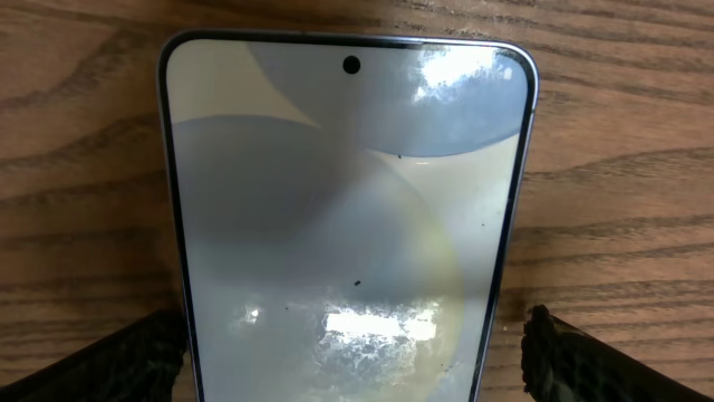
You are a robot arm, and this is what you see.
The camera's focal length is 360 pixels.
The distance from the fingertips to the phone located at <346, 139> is 0.051 metres.
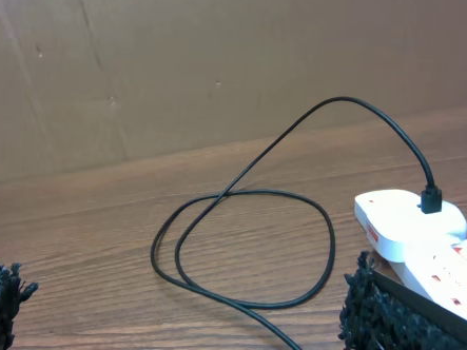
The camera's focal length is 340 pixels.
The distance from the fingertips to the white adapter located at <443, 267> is 0.277 metres.
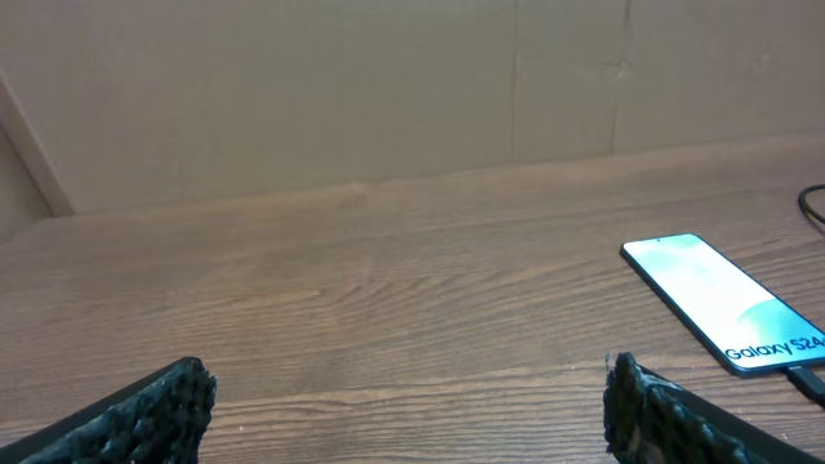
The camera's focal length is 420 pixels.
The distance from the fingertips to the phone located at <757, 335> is 0.313 metres.
